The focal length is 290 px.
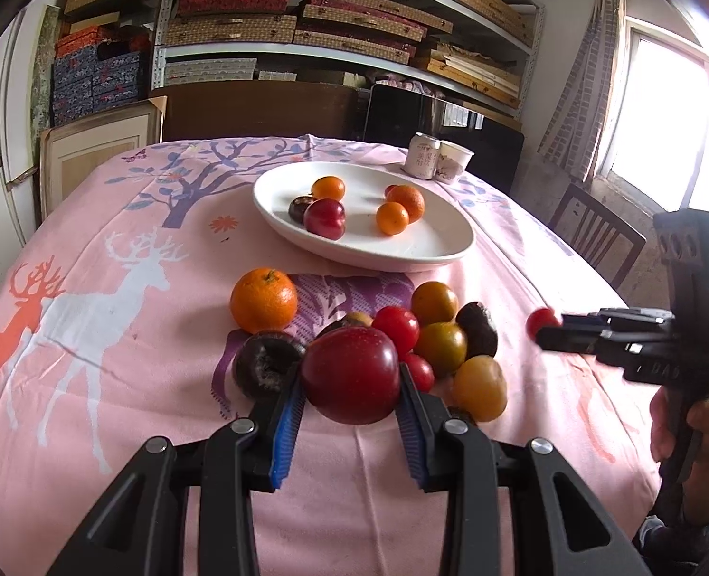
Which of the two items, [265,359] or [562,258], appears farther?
[562,258]

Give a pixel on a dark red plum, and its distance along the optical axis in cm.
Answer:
(351, 374), 9.4 cm

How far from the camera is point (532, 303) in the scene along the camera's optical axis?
0.287m

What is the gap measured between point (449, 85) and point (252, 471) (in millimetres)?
1635

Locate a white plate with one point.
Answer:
(429, 251)

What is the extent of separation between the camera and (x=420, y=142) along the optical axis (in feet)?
1.713

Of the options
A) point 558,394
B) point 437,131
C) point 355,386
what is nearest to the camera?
point 355,386

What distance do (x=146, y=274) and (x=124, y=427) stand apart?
0.459 feet

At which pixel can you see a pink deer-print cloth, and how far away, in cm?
[115,320], 16.3 cm

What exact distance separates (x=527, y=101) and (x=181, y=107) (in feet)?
6.138

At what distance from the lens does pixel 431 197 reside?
395 millimetres

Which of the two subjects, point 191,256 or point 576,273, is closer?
point 191,256

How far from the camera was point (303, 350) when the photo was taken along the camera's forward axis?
0.501ft

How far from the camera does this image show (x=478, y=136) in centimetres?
127.3

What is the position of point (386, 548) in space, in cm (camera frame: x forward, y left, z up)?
(9.9, -1.7, -12.5)

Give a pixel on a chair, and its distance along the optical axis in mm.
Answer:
(595, 234), 739 mm

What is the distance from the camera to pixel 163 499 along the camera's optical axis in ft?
0.144

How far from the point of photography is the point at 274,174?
1.087 ft

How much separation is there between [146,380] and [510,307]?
0.324 metres

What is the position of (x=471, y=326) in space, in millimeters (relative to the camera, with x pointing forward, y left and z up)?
(186, -79, -26)

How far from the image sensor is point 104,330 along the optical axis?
0.153 m
